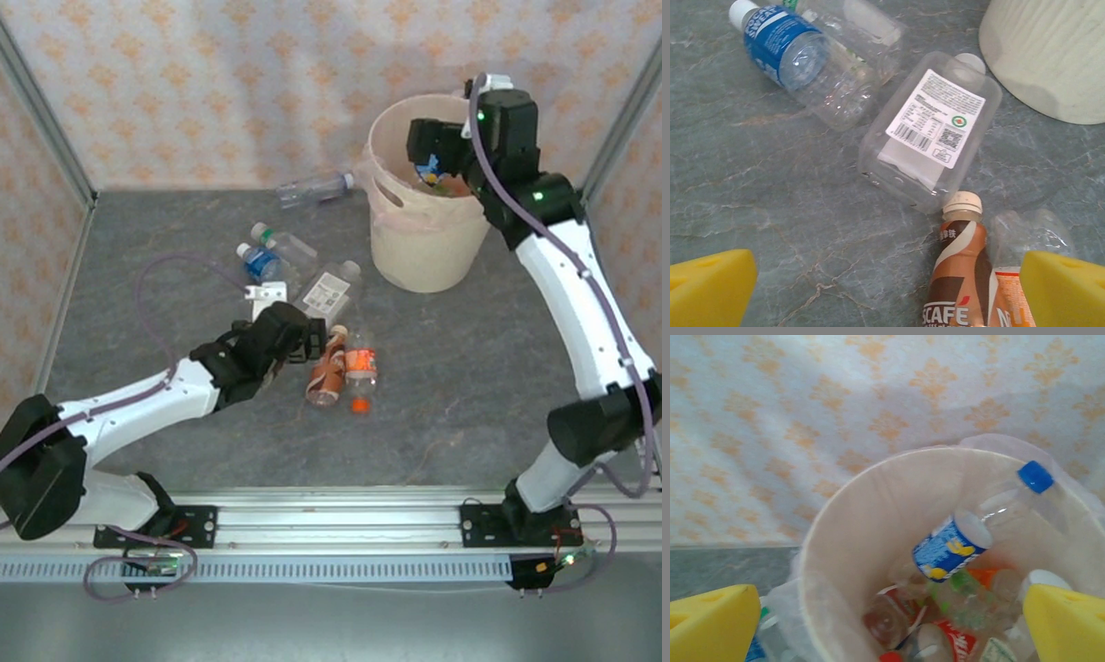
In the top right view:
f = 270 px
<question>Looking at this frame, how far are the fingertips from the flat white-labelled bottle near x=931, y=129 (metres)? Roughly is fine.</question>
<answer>About 0.15 m from the flat white-labelled bottle near x=931, y=129.</answer>
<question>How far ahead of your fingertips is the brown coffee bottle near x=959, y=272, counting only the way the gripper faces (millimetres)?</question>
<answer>Still 63 mm.</answer>
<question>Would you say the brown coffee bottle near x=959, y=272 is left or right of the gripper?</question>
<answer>Confirmed: right.</answer>
